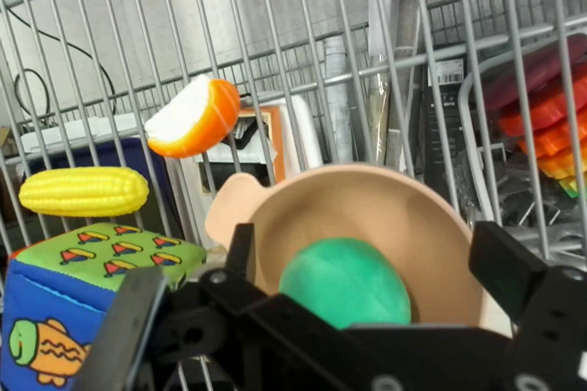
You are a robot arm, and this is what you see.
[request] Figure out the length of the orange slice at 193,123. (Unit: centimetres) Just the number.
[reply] 5.6
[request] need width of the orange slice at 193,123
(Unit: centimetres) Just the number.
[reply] 3.4
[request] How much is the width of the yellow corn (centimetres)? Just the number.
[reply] 3.1
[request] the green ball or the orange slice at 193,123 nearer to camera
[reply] green ball
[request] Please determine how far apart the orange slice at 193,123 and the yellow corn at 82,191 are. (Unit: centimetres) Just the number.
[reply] 8.5
